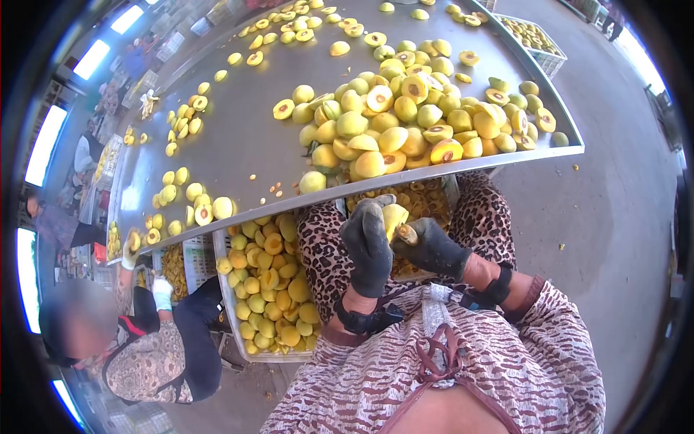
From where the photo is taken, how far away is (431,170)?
15.88 inches

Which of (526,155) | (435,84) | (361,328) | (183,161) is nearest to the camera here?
(361,328)

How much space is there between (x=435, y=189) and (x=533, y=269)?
1.955 ft

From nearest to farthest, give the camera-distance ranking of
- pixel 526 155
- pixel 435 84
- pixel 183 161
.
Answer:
pixel 526 155, pixel 435 84, pixel 183 161

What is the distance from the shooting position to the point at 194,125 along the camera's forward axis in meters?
0.605

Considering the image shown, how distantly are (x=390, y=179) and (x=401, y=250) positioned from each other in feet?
0.489

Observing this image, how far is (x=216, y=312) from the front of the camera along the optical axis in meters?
0.647

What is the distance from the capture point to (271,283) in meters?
0.597

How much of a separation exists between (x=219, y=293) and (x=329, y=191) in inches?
23.48

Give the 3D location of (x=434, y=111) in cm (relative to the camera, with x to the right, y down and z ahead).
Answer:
(17.2, -24.1, 41.0)

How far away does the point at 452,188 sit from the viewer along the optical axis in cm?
56.2

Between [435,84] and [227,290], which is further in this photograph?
[227,290]

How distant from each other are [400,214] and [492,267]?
16.1 cm

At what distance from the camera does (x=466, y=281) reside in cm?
28.6

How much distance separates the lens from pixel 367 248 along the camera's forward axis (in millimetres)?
278

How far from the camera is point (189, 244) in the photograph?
0.744 m

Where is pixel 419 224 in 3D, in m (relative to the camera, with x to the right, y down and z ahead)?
(0.098, 0.001, 0.324)

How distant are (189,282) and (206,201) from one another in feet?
1.358

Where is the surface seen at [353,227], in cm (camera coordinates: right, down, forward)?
(0.0, 0.5, 28.6)

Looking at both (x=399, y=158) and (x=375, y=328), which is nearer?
(x=375, y=328)

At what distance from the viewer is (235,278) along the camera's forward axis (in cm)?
65.9

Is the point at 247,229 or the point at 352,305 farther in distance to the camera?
the point at 247,229

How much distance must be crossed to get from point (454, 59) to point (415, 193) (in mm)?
436
